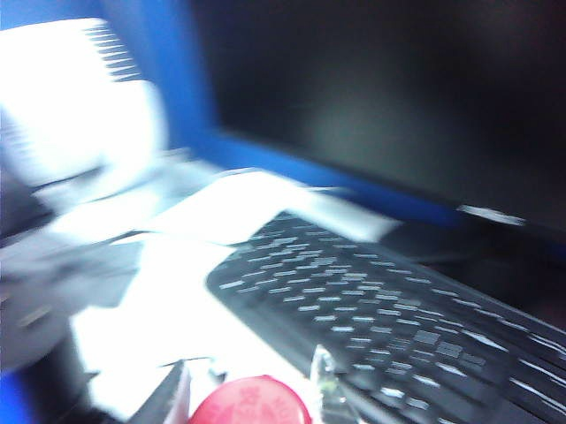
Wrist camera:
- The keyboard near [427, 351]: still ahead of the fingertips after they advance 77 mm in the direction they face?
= yes
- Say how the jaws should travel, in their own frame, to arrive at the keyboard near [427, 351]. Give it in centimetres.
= right 11.8, down 18.5 and forward 15.9
